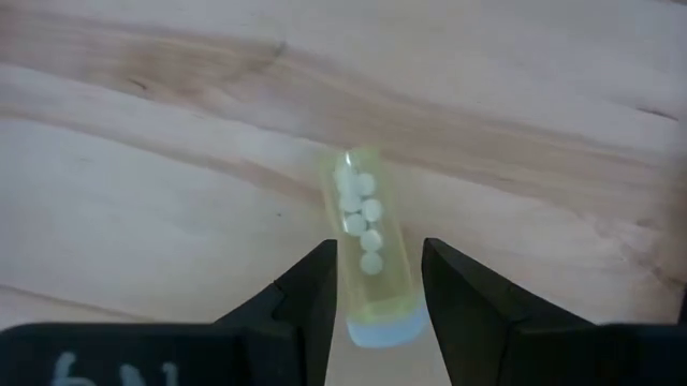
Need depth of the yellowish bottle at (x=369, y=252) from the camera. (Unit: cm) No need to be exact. 13 centimeters.
